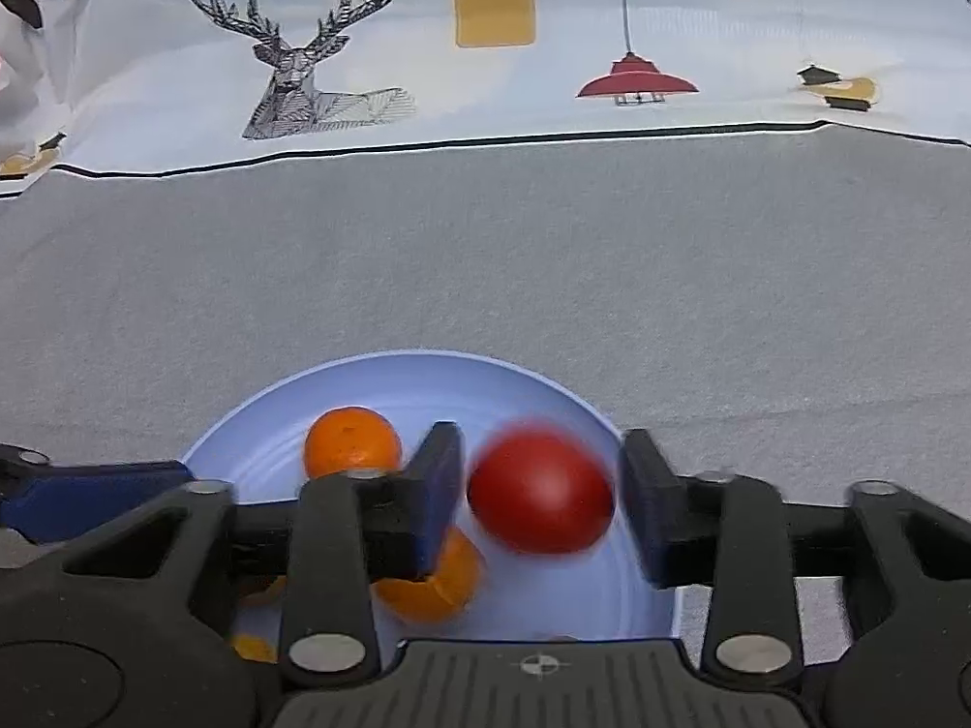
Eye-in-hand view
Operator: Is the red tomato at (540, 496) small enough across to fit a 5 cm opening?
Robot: yes
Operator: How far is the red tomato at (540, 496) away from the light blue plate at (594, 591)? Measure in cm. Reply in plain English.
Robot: That's roughly 14.0 cm.
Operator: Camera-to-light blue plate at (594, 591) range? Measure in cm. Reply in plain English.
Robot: It's about 24.5 cm away.
